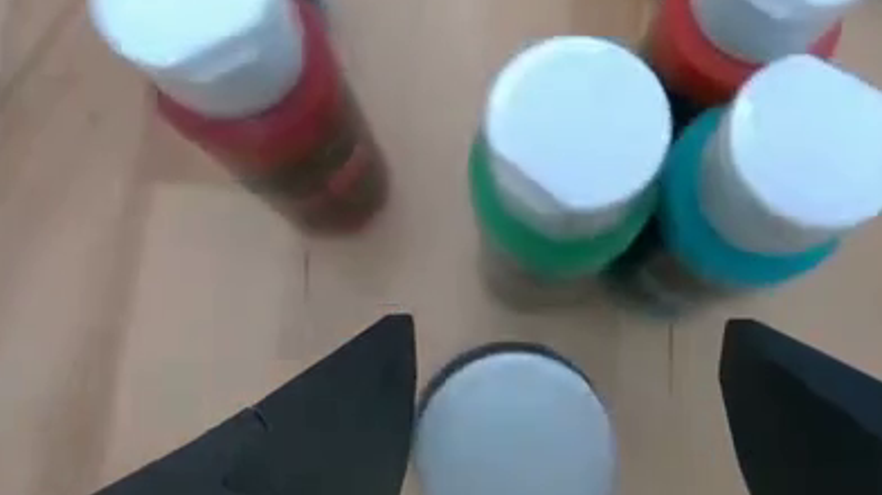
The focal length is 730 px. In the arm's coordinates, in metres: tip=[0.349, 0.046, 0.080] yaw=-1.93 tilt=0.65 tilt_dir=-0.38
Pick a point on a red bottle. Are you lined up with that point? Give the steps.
Red bottle: pixel (199, 14)
Where the gripper would land, going straight down: (583, 387)
Gap right in the image ~ -0.057 m
Gap up in the image ~ 0.051 m
Image right, in the arm's axes = (cos(yaw), sin(yaw)) = (cos(-1.93), sin(-1.93)) = (-0.352, -0.936)
Image up, in the arm's axes = (-sin(yaw), cos(yaw)) = (0.936, -0.352)
Move = gap right * image right + gap up * image up = -0.057 * (-0.352, -0.936) + 0.051 * (0.936, -0.352) = (0.068, 0.035) m
Goal = tip + move = (0.349, 0.046) + (0.068, 0.035) = (0.417, 0.081) m
Length of the move = sqrt(0.068**2 + 0.035**2) = 0.076 m
Lined up (within 0.02 m)? 0.076 >= 0.02, so no
